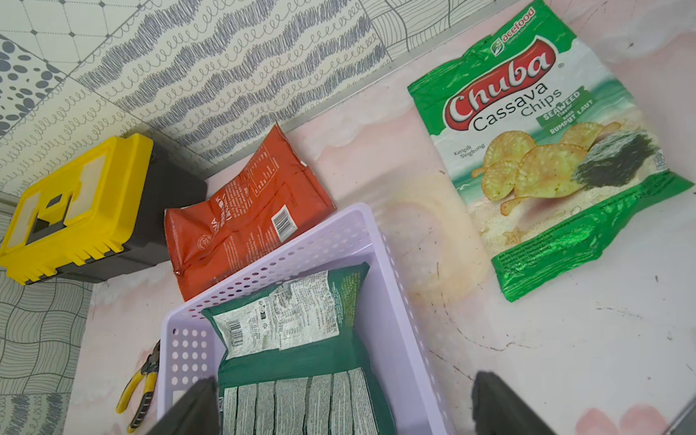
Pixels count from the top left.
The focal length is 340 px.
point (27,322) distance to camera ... 0.68 metres
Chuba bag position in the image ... (544,151)
